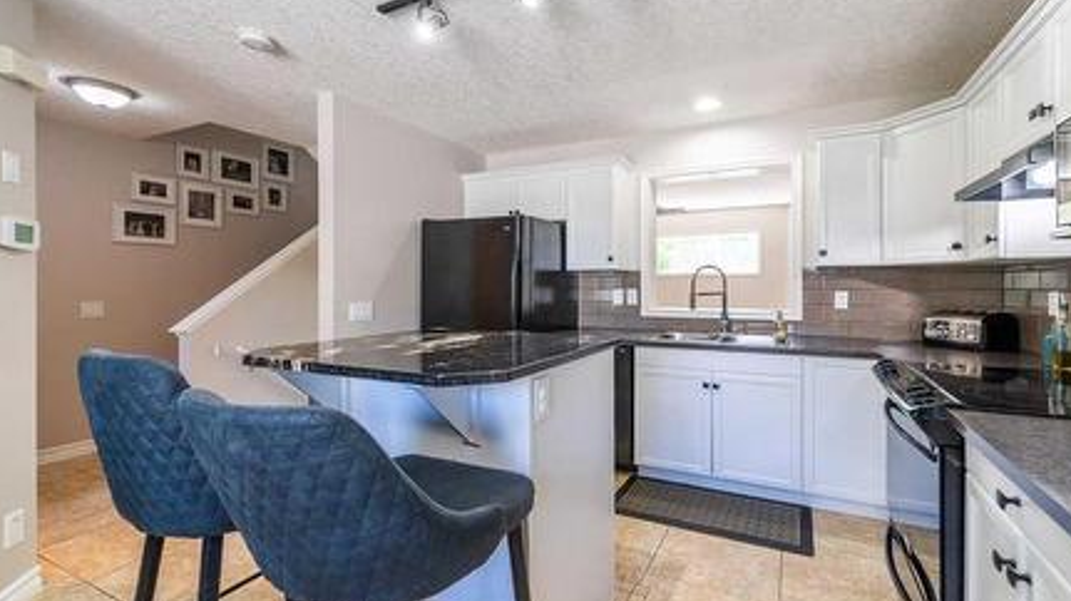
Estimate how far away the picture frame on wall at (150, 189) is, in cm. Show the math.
Edge pixels: (130, 187), (176, 192)
Real size ≈ 37.0 cm
Size in the image = √((176 - 130)² + (192 - 187)²) = 46 px
Focal length ≈ 470 px
Depth = focal length × real size / size in the image = 470 × 37.0 / 46 = 378.0 cm
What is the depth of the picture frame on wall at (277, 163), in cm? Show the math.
Edge pixels: (279, 146), (279, 180)
Real size ≈ 34.0 cm
Size in the image = 180 - 146 = 34 px
Depth = focal length × real size / size in the image = 470 × 34.0 / 34 = 470.0 cm
